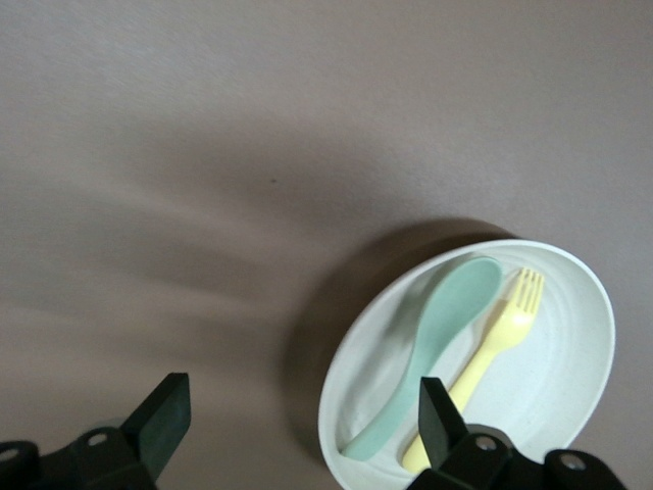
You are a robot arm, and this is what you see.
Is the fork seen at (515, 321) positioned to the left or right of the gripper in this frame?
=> Right!
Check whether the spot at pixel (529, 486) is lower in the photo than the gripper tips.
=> Yes
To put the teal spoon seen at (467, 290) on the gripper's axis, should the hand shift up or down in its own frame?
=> Up
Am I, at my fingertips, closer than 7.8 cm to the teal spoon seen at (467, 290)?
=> No
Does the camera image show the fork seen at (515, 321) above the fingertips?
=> Yes
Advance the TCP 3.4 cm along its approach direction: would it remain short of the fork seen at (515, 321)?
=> Yes
